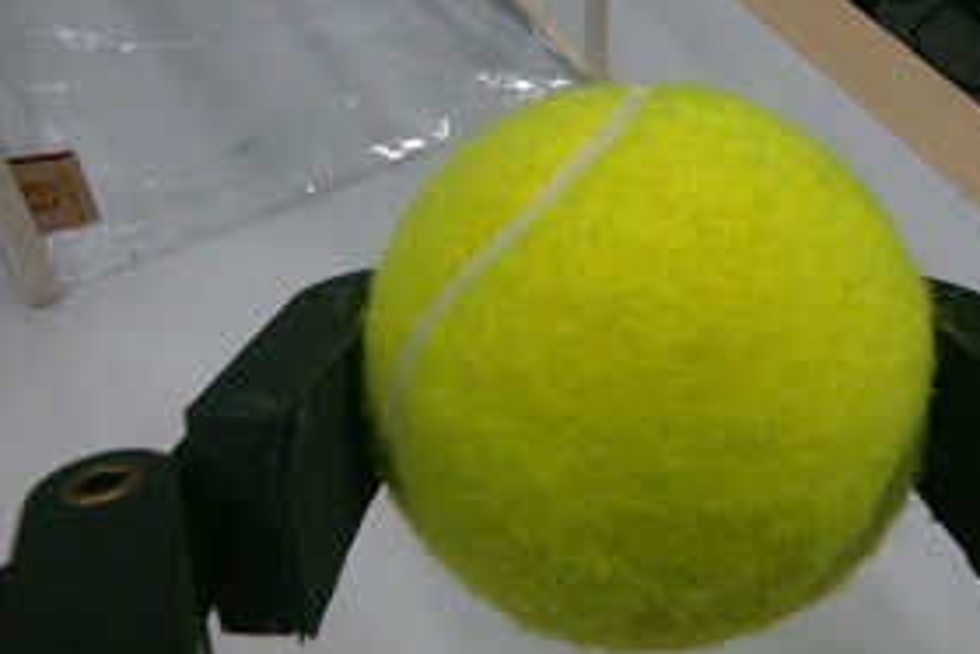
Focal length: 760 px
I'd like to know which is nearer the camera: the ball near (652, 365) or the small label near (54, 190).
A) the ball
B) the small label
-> A
